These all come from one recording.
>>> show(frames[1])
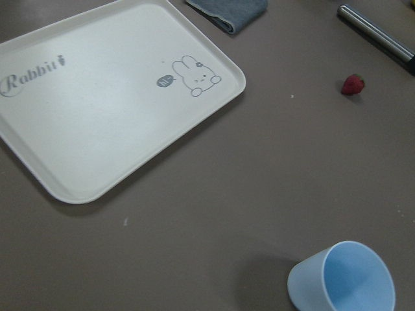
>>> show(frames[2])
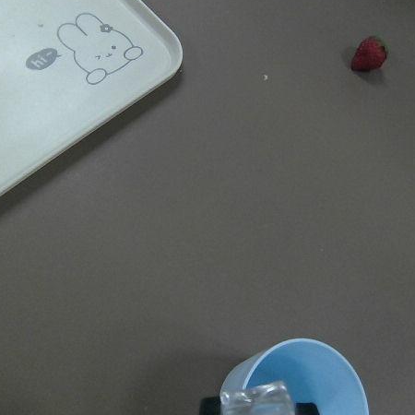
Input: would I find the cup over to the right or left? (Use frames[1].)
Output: Right
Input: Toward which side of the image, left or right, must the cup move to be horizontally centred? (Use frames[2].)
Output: Left
